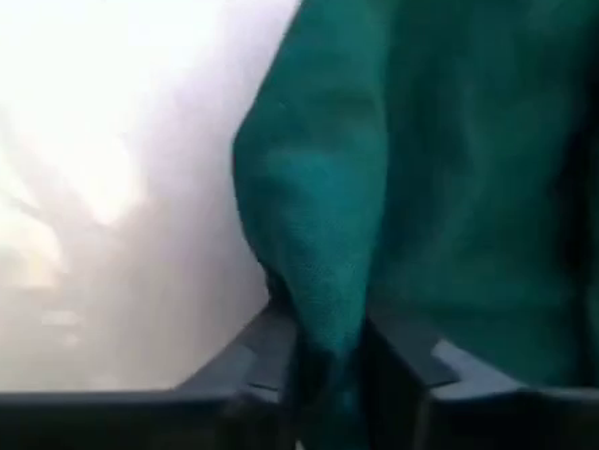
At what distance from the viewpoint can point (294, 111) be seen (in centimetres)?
8.7

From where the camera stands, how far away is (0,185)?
0.094 meters

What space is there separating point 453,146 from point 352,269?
0.057m

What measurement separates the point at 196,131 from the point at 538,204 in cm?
9.8

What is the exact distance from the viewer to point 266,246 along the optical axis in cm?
8.6

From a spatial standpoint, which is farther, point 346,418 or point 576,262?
point 576,262

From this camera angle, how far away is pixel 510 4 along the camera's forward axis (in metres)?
0.118

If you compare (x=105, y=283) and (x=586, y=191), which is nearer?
(x=105, y=283)

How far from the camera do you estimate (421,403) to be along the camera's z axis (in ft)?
0.198

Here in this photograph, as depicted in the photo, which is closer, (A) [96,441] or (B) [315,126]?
(A) [96,441]

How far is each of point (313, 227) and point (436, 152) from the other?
0.056 m

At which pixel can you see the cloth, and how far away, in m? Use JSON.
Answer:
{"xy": [482, 157], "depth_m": 0.120}

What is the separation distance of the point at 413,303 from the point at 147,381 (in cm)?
7.0

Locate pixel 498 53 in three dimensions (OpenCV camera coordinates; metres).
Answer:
(0.054, -0.046, 0.119)

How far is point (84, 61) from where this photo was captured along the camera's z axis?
99 millimetres

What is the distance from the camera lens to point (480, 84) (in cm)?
11.9

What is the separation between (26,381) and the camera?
0.310ft

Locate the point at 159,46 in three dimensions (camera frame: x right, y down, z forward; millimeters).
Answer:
(-34, -43, 104)
